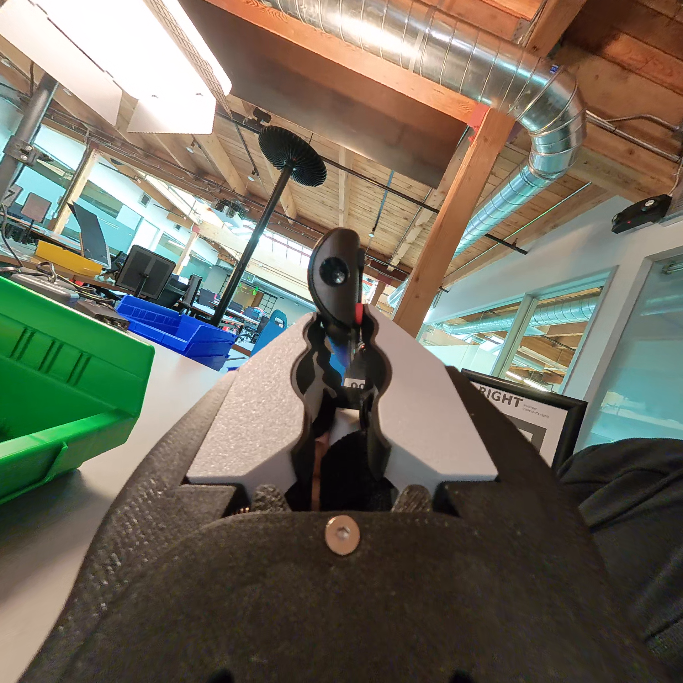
1. Which sits further from the lens, the grey table at 177,388 or the green bin at 66,369?
grey table
2. Which one is less deep in the scene, the point at 0,525 or the point at 65,245?
point at 0,525
3. What is the distance between the camera and the point at 673,327? Give it in m. Digits only.
1.70
